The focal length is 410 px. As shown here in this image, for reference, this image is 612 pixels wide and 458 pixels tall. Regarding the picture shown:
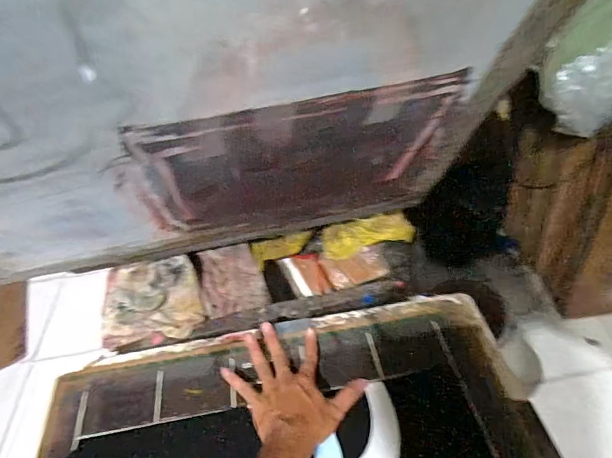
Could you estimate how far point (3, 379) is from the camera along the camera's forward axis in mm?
1489

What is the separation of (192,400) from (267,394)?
0.111 metres

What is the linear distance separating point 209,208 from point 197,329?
307 mm

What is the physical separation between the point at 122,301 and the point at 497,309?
3.495 ft

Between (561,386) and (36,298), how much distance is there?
1941 mm

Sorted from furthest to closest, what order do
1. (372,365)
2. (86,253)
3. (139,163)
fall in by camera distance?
(372,365), (86,253), (139,163)

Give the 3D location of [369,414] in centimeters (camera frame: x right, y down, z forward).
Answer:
(8.2, 23.9, 52.6)

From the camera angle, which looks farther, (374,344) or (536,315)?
(536,315)

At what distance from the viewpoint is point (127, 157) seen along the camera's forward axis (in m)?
0.312

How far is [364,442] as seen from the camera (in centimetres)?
50.4

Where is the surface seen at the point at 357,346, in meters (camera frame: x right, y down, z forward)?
(0.074, 0.170, 0.590)

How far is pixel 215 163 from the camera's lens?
0.346m

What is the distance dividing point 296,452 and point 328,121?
335mm

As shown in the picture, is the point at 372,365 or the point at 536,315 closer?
the point at 372,365

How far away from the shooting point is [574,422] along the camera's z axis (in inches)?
46.67

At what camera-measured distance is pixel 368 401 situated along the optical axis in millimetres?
535

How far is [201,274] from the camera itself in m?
0.685

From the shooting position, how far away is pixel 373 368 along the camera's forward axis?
0.566 metres

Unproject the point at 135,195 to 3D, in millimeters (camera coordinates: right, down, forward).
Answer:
(-157, -31, 375)

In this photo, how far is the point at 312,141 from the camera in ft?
1.151

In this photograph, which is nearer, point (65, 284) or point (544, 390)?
point (544, 390)

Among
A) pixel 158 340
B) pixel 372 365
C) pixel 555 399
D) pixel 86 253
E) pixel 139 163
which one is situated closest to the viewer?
pixel 139 163

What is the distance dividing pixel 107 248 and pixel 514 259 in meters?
1.289
